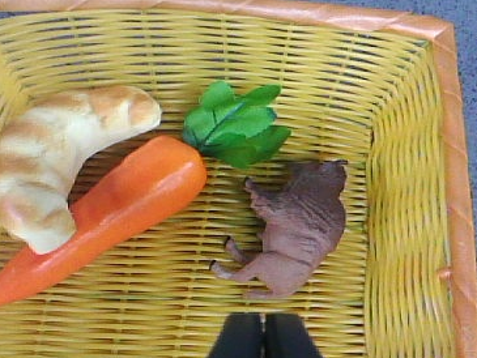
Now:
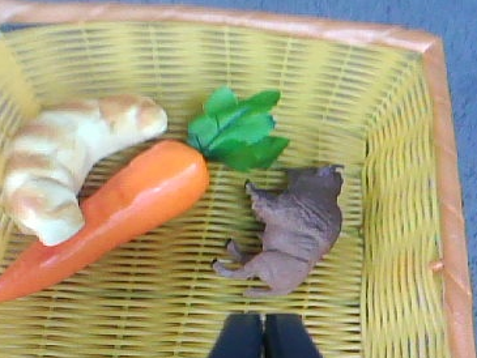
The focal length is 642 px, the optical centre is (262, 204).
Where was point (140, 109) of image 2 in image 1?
[132, 103]
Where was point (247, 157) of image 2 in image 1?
[246, 149]
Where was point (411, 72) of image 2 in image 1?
[419, 60]
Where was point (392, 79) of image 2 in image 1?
[399, 67]
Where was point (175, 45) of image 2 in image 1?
[169, 32]
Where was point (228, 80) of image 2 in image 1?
[225, 68]
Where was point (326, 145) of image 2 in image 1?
[328, 134]
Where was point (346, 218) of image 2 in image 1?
[350, 213]
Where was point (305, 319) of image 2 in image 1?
[306, 321]
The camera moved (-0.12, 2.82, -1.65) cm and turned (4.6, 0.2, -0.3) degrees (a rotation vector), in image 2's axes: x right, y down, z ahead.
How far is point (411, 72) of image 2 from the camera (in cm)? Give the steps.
Match in image 1: (419, 60)
Lens distortion: small
With the camera's turn undone = (419, 60) rotated by (-4.6, -0.2, 0.3) degrees = (415, 114)
Shift in y = 114 - 72 = 42 px
Pixels from centre = 114 - 204 = -90 px
Depth = (focal length * move down - pixels from centre * move ahead) / shift = (642 * 2.82 - (-90) * (-1.65)) / 42 = (1810.44 - 148.5) / 42 = 1661.94 / 42 = 39.6 cm
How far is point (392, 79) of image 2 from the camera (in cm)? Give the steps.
Match in image 1: (399, 67)
Lens distortion: small
With the camera's turn undone = (399, 67) rotated by (-4.6, -0.2, 0.3) degrees = (395, 121)
Shift in y = 121 - 79 = 42 px
Pixels from centre = 121 - 204 = -83 px
Depth = (focal length * move down - pixels from centre * move ahead) / shift = (642 * 2.82 - (-83) * (-1.65)) / 42 = (1810.44 - 136.95) / 42 = 1673.49 / 42 = 39.8 cm
